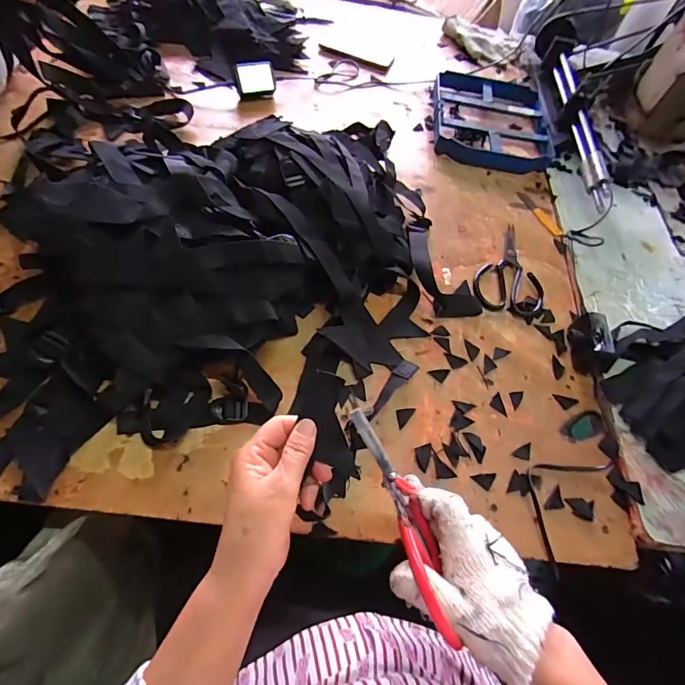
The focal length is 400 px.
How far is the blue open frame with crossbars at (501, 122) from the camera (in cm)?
77.1
